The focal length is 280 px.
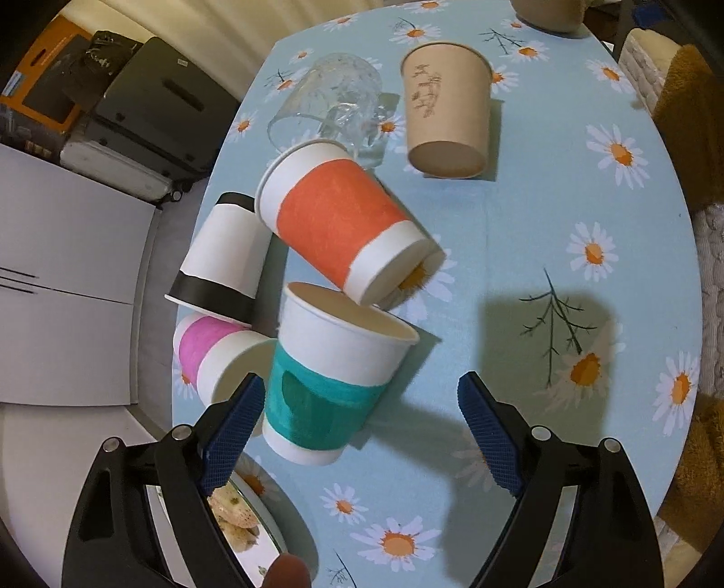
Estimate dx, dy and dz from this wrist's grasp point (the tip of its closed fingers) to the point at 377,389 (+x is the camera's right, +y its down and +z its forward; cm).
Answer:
(0.7, 0.7, 0.1)

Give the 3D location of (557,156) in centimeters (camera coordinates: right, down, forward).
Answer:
(14.2, -10.7, 14.7)

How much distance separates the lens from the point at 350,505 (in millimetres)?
168

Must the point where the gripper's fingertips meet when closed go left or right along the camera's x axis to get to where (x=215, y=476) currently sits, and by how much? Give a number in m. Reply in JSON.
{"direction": "left", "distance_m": 0.044}

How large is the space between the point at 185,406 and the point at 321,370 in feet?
0.759

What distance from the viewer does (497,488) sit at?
135 mm

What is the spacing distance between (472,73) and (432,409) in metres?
0.216

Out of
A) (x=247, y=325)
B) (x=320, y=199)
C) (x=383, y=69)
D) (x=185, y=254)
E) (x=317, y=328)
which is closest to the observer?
(x=317, y=328)

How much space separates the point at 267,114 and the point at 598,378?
0.403m

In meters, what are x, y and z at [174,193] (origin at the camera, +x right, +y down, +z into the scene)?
(-0.881, -0.509, 1.015)

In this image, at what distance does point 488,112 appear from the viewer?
0.136 m

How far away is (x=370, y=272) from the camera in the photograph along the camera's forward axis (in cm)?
13.4

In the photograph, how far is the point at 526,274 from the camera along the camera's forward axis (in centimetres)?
15.0

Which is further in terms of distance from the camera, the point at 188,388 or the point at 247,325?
the point at 188,388

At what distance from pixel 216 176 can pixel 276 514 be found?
0.365 m

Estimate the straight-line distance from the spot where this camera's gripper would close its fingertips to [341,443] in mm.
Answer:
44

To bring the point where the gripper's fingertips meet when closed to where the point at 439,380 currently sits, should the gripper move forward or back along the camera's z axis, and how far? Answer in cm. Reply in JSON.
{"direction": "forward", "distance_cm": 3.1}

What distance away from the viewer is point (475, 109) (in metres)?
0.128

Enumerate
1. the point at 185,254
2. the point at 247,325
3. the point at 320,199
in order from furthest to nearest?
the point at 185,254
the point at 247,325
the point at 320,199

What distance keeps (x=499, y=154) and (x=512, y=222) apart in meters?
0.056

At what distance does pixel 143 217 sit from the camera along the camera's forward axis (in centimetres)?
100.5

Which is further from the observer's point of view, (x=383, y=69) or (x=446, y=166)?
(x=383, y=69)

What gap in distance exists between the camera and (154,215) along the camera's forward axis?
106.7 cm

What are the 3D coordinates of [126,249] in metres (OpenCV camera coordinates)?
(-1.106, -0.250, 0.940)

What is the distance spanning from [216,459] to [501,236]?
184 millimetres

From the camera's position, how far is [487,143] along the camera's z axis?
136mm
